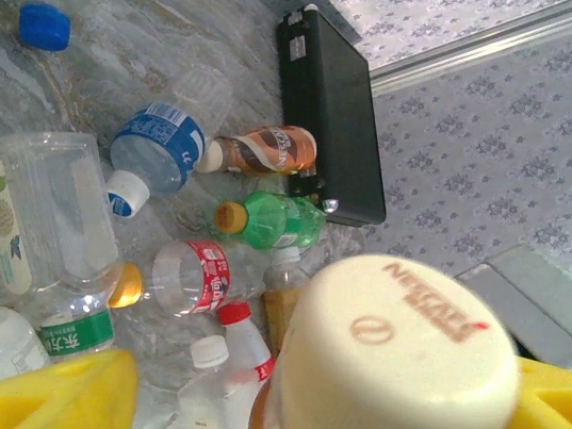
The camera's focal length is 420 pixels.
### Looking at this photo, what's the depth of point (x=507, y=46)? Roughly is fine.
roughly 743 mm

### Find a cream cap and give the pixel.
(x=396, y=362)

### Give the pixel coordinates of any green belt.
not visible

